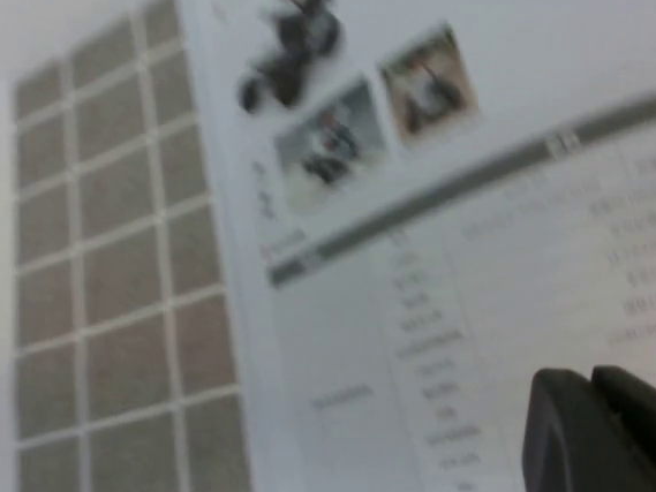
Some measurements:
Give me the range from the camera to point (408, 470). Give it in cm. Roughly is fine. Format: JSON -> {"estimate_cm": 23}
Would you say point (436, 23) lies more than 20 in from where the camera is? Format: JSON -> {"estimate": false}
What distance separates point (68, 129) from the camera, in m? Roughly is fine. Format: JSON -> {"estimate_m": 0.38}
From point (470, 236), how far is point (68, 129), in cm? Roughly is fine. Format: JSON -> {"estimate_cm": 24}
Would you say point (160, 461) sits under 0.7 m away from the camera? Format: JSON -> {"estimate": true}
